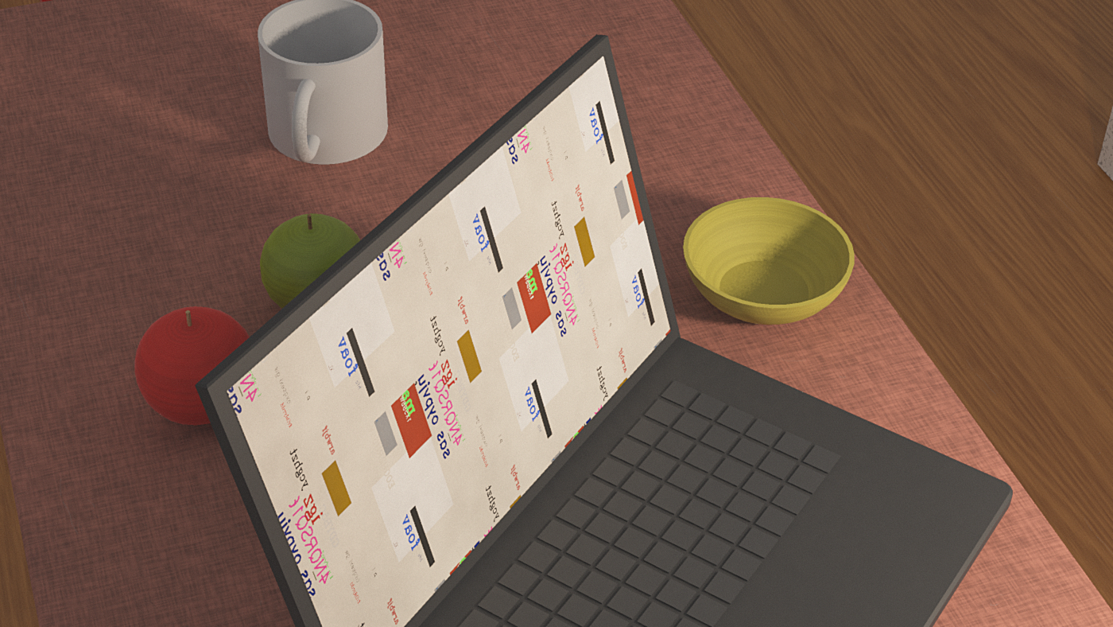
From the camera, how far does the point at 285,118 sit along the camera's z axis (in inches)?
50.59

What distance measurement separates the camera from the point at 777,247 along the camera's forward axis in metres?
1.228

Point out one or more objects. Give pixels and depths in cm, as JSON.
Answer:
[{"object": "mug", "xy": [323, 94], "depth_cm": 126.2}]

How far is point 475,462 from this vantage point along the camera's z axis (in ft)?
3.318

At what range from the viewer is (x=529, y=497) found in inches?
41.61

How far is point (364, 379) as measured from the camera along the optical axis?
92.8 cm

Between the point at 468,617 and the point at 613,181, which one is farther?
the point at 613,181

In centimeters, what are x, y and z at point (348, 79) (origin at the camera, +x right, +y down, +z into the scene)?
(-13.9, -15.6, 126.1)

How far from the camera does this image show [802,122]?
105.84 inches

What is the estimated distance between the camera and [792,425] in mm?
1106

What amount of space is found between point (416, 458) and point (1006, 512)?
346 millimetres

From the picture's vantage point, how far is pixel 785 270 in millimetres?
1221

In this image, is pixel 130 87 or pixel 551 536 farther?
pixel 130 87

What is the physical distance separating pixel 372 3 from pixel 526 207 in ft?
1.600

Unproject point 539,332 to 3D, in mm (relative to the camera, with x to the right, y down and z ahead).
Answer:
(-9, 11, 1041)

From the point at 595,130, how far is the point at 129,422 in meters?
0.327

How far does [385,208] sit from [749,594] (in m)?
0.403

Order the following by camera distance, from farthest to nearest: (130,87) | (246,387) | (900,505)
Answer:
(130,87), (900,505), (246,387)
